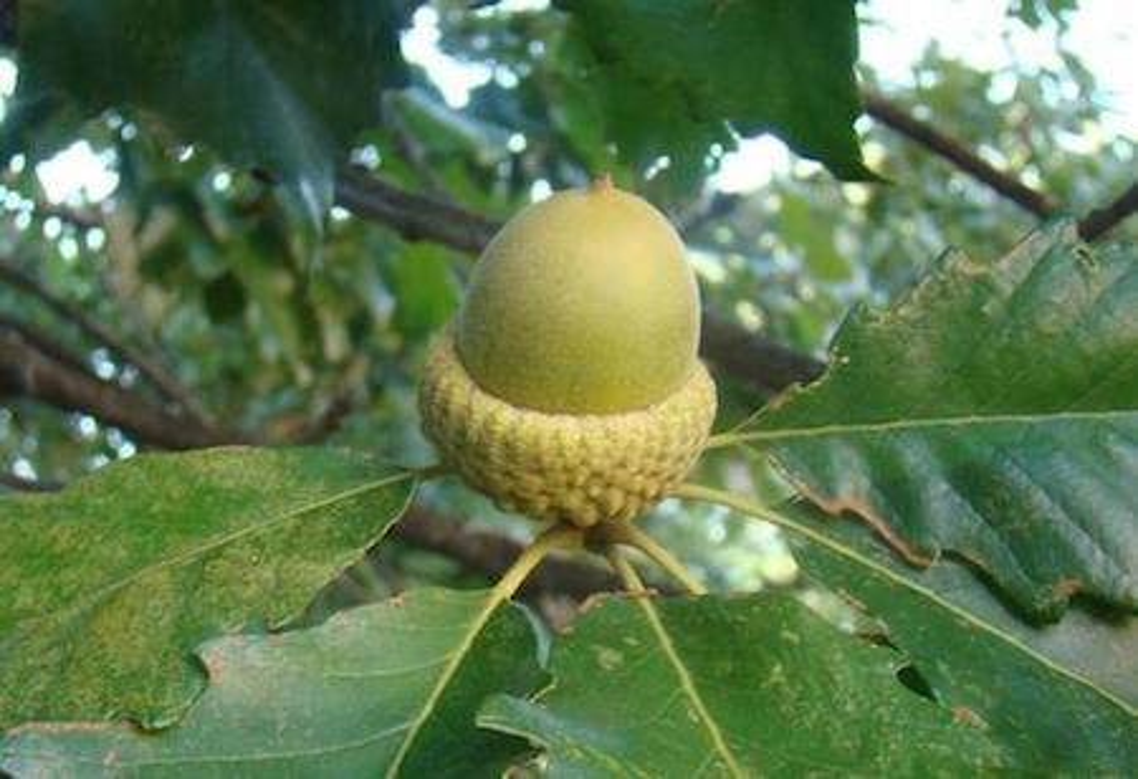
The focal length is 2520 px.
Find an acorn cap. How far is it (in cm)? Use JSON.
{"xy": [562, 446], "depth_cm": 20.2}
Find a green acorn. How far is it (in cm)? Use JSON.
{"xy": [575, 362], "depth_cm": 20.0}
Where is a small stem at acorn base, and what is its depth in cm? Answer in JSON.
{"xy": [656, 555], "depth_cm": 20.4}
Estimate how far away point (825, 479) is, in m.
0.205
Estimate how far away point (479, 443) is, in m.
0.203
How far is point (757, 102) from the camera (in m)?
0.213
